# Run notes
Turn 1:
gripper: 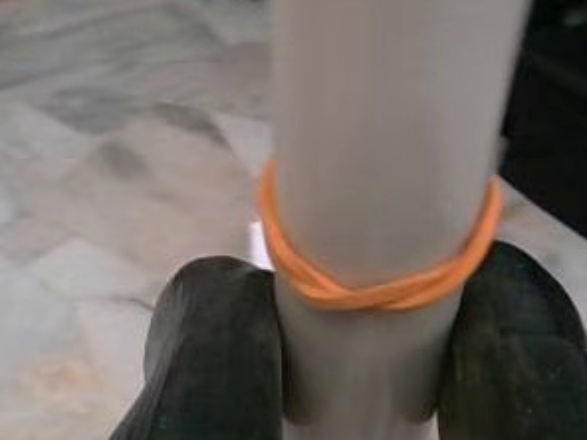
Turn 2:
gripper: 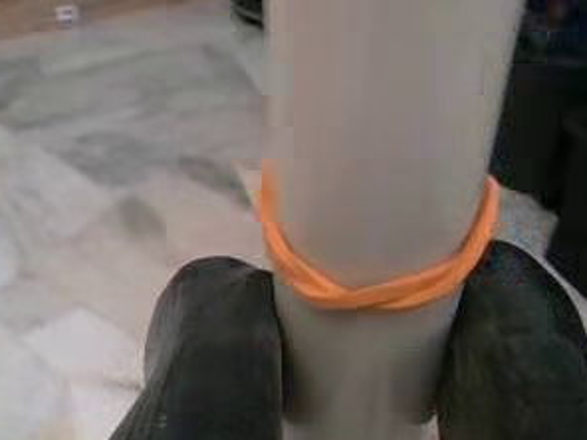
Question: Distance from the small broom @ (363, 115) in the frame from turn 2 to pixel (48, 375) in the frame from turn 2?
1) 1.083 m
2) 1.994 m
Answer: 1

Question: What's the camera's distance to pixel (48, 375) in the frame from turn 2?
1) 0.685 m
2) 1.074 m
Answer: 2

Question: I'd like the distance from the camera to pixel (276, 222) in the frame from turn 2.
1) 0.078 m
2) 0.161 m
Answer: 1

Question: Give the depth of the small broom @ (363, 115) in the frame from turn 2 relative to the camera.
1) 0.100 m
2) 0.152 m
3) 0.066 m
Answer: 3

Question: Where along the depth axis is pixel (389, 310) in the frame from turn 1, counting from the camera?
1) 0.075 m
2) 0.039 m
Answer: 1

